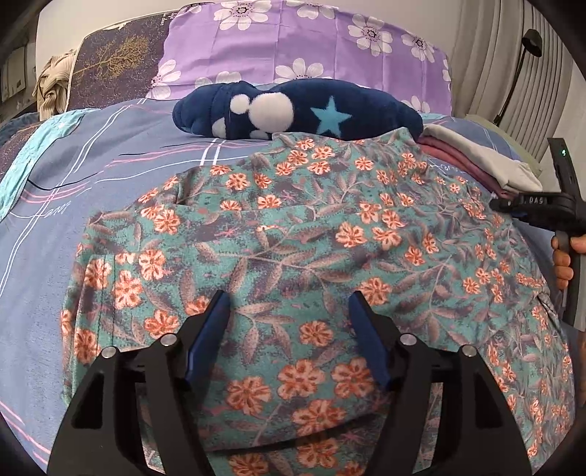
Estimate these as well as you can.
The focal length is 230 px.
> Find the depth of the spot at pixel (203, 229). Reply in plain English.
About 13.6 cm from the camera.
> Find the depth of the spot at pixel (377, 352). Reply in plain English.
About 7.0 cm from the camera.
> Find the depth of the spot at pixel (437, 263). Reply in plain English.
About 13.9 cm from the camera.
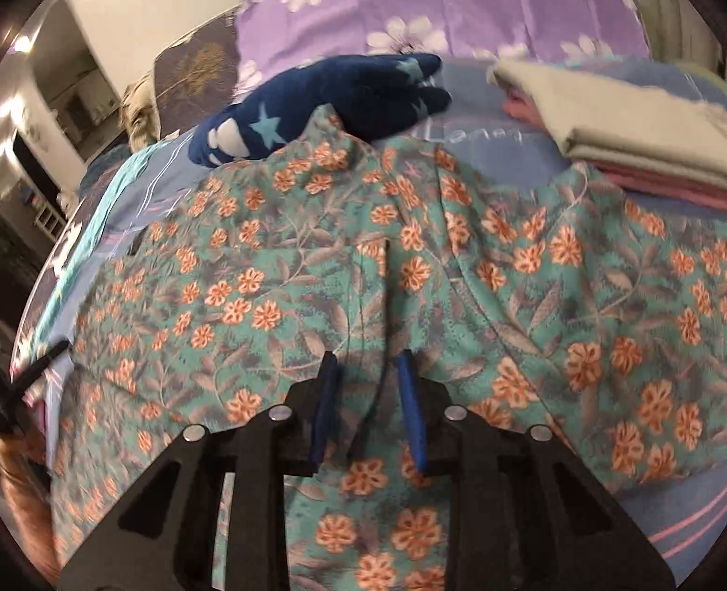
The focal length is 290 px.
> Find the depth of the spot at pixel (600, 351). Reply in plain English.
About 7.9 cm from the camera.
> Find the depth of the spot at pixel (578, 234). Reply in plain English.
About 9.7 cm from the camera.
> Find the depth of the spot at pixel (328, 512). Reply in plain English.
About 8.5 cm from the camera.
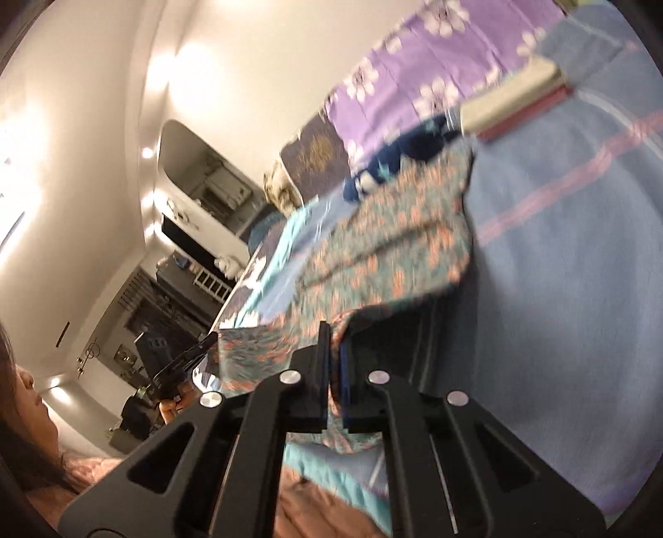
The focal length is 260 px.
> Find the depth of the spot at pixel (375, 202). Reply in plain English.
About 55.4 cm from the camera.
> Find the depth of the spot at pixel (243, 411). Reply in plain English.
About 6.8 cm from the camera.
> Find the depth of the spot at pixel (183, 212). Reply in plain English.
About 324.1 cm from the camera.
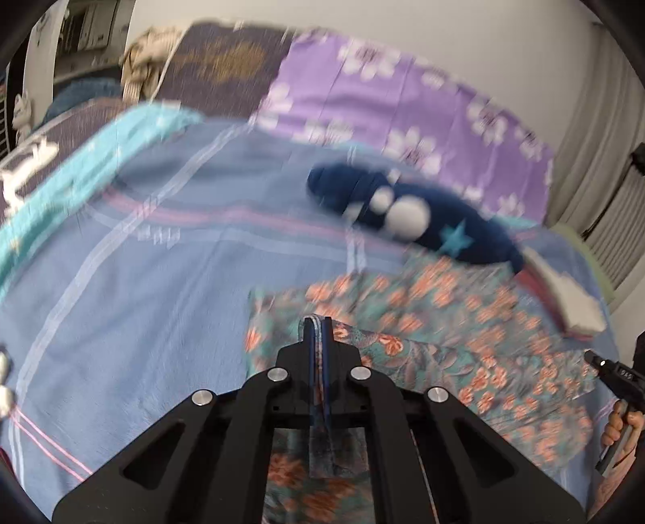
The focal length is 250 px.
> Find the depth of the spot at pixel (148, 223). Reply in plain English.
About 27.0 cm from the camera.
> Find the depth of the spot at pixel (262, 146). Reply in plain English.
About 52.0 cm from the camera.
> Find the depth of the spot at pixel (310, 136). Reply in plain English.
About 76.8 cm from the camera.
